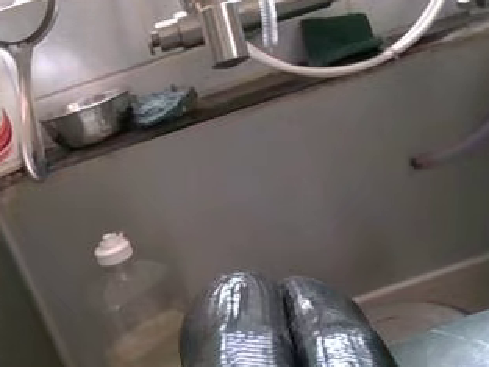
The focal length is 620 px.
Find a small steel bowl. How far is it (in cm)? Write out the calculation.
Position in the image: (89, 121)
Edges: (50, 134), (130, 107)
Span in pixels = sqrt((130 - 50)^2 + (134 - 107)^2) = 84 px
True span: about 7.4 cm
Depth = focal length * true span / span in pixels = 620 * 7.4 / 84 = 54.6 cm
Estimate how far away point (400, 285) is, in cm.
62.9
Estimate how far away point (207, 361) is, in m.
0.070
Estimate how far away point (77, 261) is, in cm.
57.6
